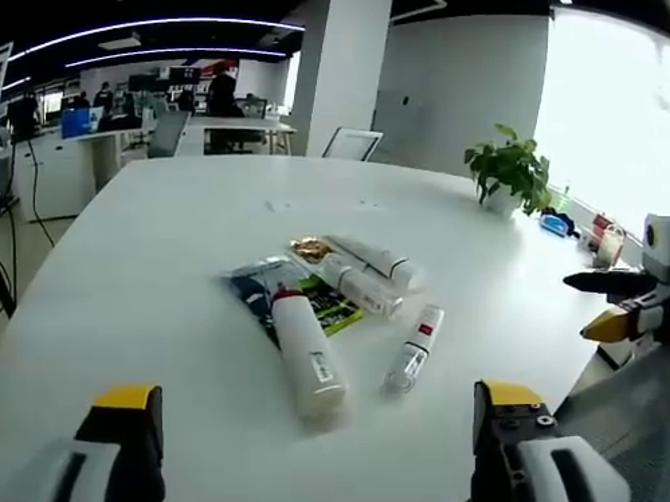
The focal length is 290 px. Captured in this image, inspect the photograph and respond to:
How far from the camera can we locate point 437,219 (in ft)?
2.412

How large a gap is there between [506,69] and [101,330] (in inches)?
126.20

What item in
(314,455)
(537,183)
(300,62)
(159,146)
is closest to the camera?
(314,455)

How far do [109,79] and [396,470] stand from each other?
687.3 centimetres

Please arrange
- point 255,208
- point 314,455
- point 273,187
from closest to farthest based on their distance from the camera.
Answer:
1. point 314,455
2. point 255,208
3. point 273,187

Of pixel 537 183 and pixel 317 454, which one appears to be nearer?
pixel 317 454

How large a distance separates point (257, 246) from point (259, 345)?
0.683 feet

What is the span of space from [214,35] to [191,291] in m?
6.748

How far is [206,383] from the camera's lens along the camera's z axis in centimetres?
21.7

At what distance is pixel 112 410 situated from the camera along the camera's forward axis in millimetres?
61

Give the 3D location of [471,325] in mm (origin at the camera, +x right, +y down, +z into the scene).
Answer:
(195, 103, 358)

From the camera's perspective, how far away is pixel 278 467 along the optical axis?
164mm

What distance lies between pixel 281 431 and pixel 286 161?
984mm

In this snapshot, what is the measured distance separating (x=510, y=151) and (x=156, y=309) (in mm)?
1130

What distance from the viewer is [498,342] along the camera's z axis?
331mm

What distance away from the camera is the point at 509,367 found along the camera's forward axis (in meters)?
0.292

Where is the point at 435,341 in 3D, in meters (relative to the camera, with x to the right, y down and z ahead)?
(0.124, 0.110, 0.320)

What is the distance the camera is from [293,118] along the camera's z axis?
118.27 inches

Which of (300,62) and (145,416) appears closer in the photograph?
(145,416)

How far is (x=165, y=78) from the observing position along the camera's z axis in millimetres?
3740

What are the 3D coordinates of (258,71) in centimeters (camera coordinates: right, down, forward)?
(-165.5, -404.6, 529.1)

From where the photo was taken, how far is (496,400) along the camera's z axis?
0.086 meters

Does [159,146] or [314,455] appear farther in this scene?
[159,146]
